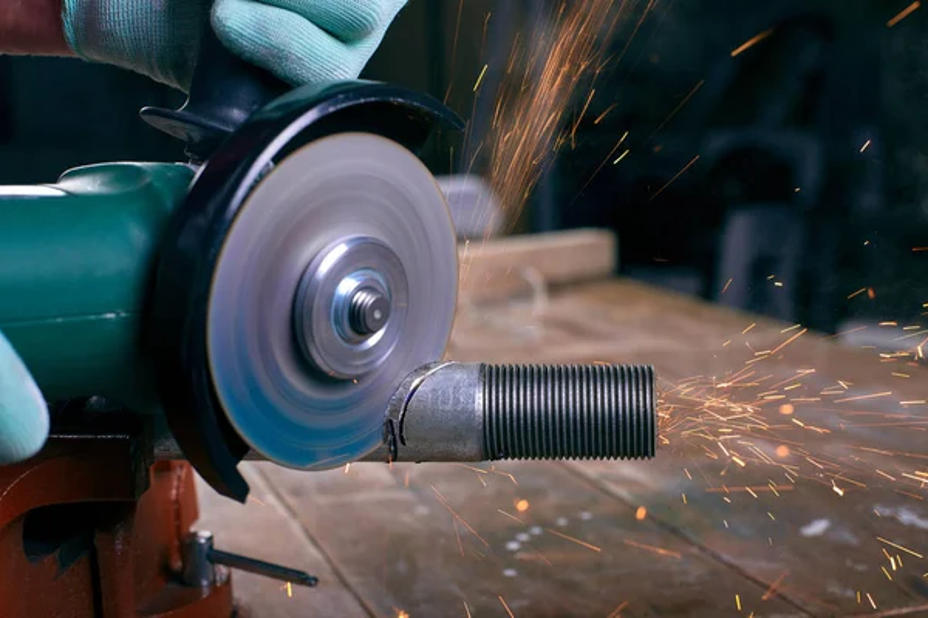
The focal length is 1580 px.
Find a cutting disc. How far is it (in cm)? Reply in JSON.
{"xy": [328, 297], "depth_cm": 56.1}
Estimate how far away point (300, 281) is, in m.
0.558
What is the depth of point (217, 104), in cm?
57.5
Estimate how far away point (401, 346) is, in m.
0.601
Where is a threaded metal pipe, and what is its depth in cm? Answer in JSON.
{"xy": [520, 413], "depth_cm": 61.6}
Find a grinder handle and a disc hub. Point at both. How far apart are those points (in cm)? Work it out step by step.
Grinder handle: pixel (215, 98), depth ≈ 57.6 cm
Disc hub: pixel (351, 306), depth ≈ 56.2 cm
Gap across the image ≈ 9.1 cm
Depth gap = 57.6 − 56.2 = 1.4 cm
Total distance = √(gap across the image² + depth gap²) = √(9.1² + 1.4²) = 9.2 cm
